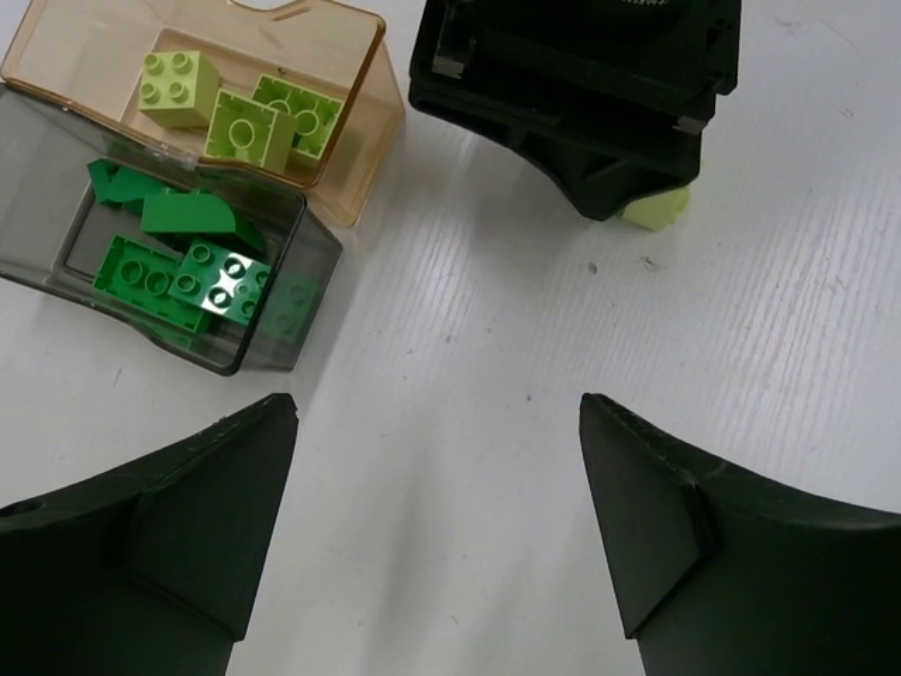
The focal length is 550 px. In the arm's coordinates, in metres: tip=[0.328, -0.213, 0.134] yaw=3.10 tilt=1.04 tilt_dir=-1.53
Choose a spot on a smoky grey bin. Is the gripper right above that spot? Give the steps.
Smoky grey bin: at (289, 303)
Spot straight below the gripper: (476, 415)
Offset right in the picture ≈ -0.078 m
Offset up in the picture ≈ 0.049 m
Picture right, in the arm's axes = (cos(yaw), sin(yaw)) = (cos(3.10), sin(3.10)) = (-0.999, 0.042)
Picture up, in the arm's axes = (-sin(yaw), cos(yaw)) = (-0.042, -0.999)
Move = offset right × picture right + offset up × picture up = -0.078 × (-0.999, 0.042) + 0.049 × (-0.042, -0.999) = (0.076, -0.052) m
Goal = tip + move = (0.328, -0.213) + (0.076, -0.052) = (0.404, -0.265) m
Distance to move = √(0.076² + (-0.052)²) = 0.092 m
Lined up (within 0.02 m)? 0.092 ≥ 0.02, so no
